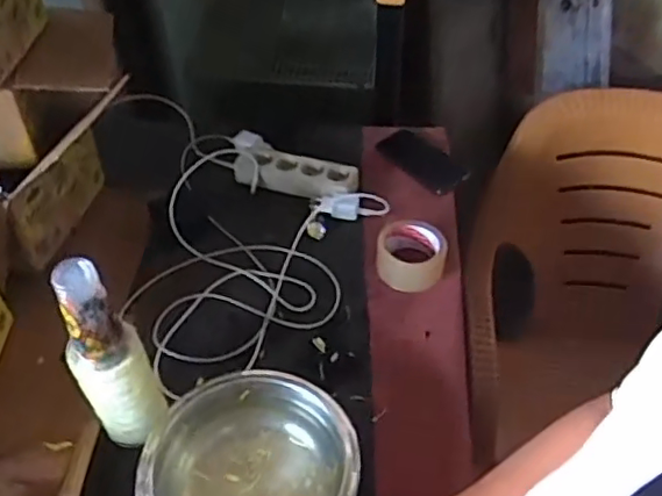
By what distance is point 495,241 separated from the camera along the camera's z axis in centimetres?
134.0

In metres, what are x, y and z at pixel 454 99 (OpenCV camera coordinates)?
(0.282, -0.341, 1.543)

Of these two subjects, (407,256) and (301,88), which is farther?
(301,88)

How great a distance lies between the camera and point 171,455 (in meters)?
0.721

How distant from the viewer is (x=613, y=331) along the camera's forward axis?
54.22 inches

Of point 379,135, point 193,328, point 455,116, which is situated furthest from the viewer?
point 455,116

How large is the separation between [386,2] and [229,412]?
26.47 inches

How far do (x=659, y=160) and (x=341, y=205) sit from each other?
0.673 meters

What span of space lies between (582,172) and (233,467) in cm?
90.2

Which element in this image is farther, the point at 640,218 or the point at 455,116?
the point at 455,116

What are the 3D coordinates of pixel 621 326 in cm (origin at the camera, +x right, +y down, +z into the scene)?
(59.4, 16.2, 137.5)

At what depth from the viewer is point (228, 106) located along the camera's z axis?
1337 millimetres

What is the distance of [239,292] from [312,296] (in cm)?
10.4

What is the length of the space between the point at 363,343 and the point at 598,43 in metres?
1.097

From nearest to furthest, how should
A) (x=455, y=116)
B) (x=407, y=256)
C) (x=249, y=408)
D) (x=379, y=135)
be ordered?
(x=249, y=408) < (x=407, y=256) < (x=379, y=135) < (x=455, y=116)

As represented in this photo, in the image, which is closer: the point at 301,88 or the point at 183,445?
the point at 183,445

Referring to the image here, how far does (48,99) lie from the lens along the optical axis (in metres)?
0.905

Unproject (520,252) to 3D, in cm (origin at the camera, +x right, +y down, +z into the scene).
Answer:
(38.0, 0.9, 134.9)

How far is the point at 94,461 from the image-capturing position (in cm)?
80.6

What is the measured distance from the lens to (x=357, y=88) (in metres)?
1.426

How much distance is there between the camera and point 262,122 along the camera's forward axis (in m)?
1.368

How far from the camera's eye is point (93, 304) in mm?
649
